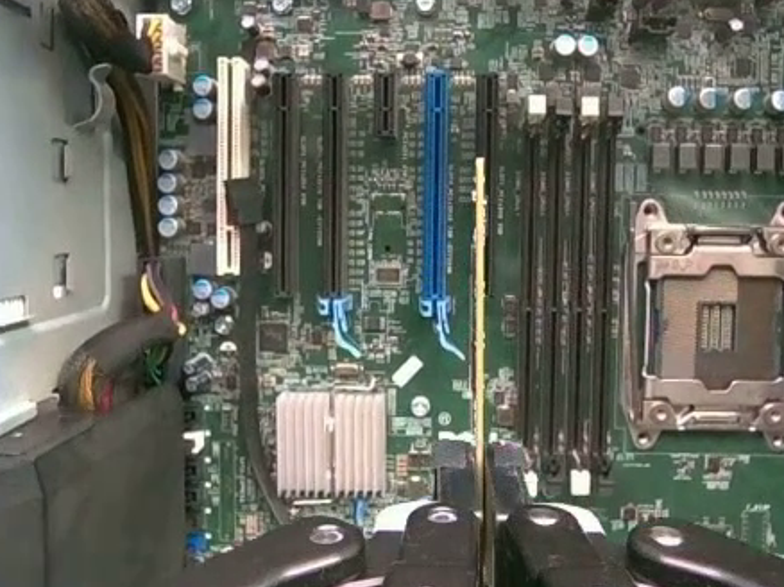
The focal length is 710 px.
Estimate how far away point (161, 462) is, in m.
0.252
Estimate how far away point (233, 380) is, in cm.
29.6
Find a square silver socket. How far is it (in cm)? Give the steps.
Position in the image: (720, 328)
Edge pixels: (715, 226), (715, 430)
Size in pixels = 430 - 226 = 204 px
Physical size: about 8.3 cm
Depth = focal length * physical size / size in pixels = 710 * 8.3 / 204 = 28.9 cm
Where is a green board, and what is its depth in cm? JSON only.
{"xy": [383, 240], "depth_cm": 29.2}
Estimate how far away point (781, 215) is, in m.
0.286
